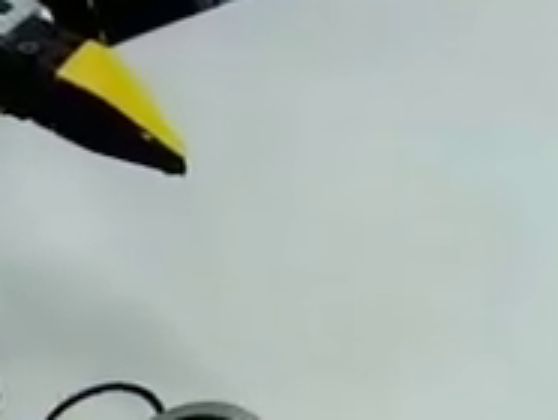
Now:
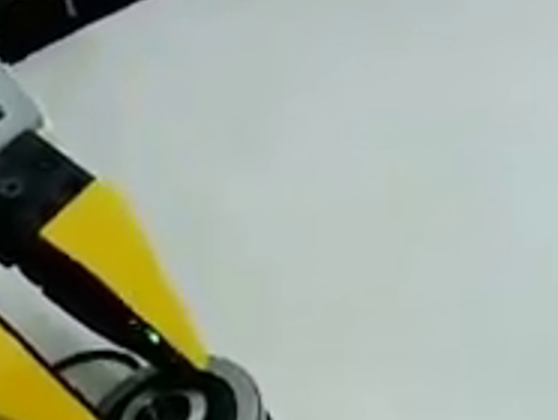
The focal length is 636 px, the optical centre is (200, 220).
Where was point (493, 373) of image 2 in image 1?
out of view
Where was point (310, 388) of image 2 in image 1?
out of view
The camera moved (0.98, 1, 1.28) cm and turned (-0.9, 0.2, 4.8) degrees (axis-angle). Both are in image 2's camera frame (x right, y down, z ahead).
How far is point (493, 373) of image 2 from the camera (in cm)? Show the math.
In image 1: out of view, so can't triangulate
Estimated depth: about 13.2 cm
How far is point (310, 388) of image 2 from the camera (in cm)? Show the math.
In image 1: out of view, so can't triangulate
Estimated depth: about 14.9 cm
